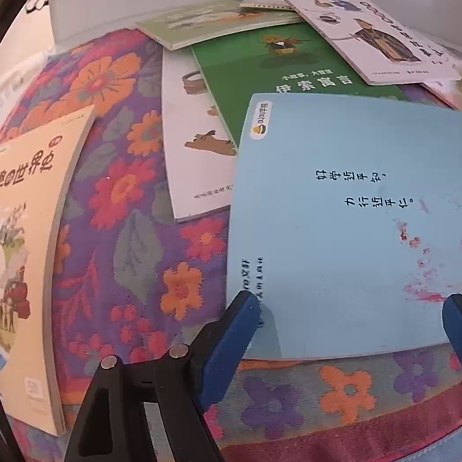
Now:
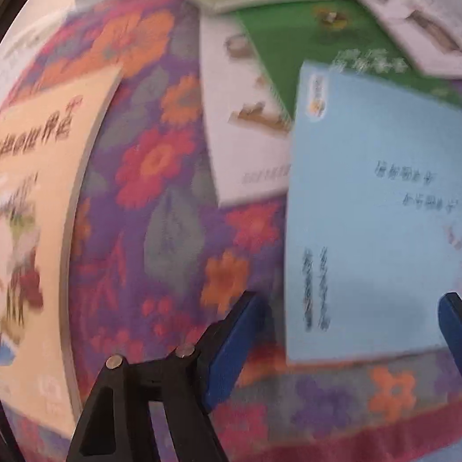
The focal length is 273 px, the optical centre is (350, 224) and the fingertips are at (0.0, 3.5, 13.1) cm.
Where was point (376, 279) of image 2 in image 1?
[318, 280]
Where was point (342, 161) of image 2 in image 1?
[283, 174]
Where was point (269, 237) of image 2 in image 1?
[216, 248]
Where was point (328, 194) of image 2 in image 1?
[269, 206]
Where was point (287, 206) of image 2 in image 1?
[229, 220]
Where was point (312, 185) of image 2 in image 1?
[254, 199]
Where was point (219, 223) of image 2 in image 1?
[175, 238]
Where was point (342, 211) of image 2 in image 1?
[282, 220]
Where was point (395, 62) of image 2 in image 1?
[340, 78]
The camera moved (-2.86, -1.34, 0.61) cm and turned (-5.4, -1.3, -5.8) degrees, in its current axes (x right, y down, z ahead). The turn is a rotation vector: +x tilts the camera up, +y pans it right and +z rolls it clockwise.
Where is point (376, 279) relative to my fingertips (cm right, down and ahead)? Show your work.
Match in image 1: (318, 280)
Lens distortion: small
With the camera's turn undone = (318, 280) rotated by (5.4, 1.3, 5.8) degrees = (321, 250)
Parallax in x = 321 − 376 = -55 px
Pixels from centre = 321 − 350 = -29 px
Depth = (focal length × move right − pixels from centre × move ahead) ÷ parallax = (273 × (-2.86) − (-29) × 0.61) ÷ (-55) = (-780.78 − (-17.69)) ÷ (-55) = -763.09 ÷ (-55) = 13.9 cm
Right of the camera = (x − centre x) × depth ÷ focal length = (376 − 350) × 13.9 ÷ 273 = 1.3 cm
Down from the camera = (y − centre y) × depth ÷ focal length = (279 − 224) × 13.9 ÷ 273 = 2.8 cm
From the fingertips = (right, down, depth) − fingertips = (1.3, 2.8, 13.9) − (0.0, 3.5, 13.1) = (1.3, -0.7, 0.8) cm
Would the fingertips close on that exact spot? maybe
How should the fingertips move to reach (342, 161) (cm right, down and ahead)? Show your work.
Match in image 1: (283, 174)
Lens distortion: small
With the camera's turn undone = (283, 174) rotated by (5.4, 1.3, 5.8) degrees = (295, 141)
Parallax in x = 295 − 342 = -47 px
Pixels from centre = 295 − 350 = -55 px
Depth = (focal length × move right − pixels from centre × move ahead) ÷ parallax = (273 × (-2.86) − (-55) × 0.61) ÷ (-47) = (-780.78 − (-33.55)) ÷ (-47) = -747.23 ÷ (-47) = 15.9 cm
Right of the camera = (x − centre x) × depth ÷ focal length = (342 − 350) × 15.9 ÷ 273 = -0.5 cm
Down from the camera = (y − centre y) × depth ÷ focal length = (161 − 224) × 15.9 ÷ 273 = -3.7 cm
From the fingertips = (right, down, depth) − fingertips = (-0.5, -3.7, 15.9) − (0.0, 3.5, 13.1) = (-0.5, -7.2, 2.8) cm
Would the fingertips close on that exact spot? no
